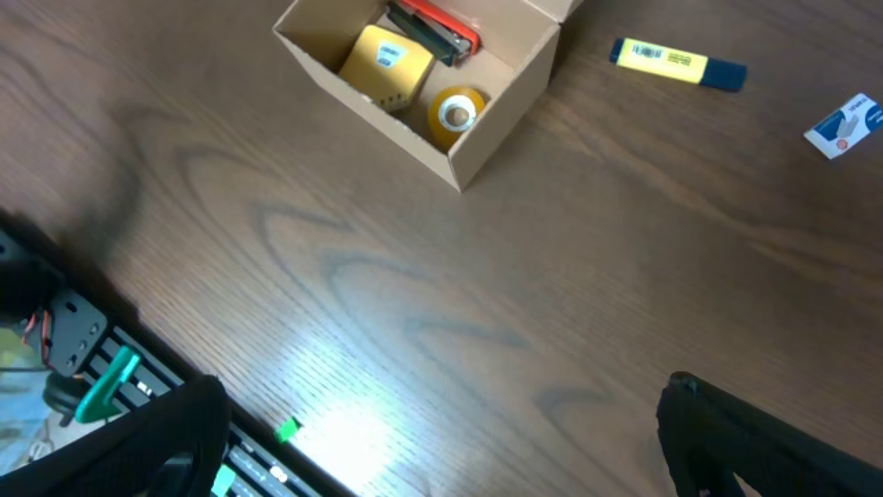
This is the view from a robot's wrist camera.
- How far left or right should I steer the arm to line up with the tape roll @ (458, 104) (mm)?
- Estimate: 18 millimeters right.
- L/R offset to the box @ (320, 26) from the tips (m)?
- Approximately 0.109 meters left.
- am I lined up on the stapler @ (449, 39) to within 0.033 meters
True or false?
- False
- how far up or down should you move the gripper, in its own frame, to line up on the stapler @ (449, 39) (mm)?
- You'd move 74 millimeters up.
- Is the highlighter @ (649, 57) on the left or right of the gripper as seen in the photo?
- Looks like right.
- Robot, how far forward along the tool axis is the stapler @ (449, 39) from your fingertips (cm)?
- Approx. 39.9 centimeters.
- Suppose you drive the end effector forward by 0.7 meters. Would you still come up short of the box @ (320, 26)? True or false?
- False
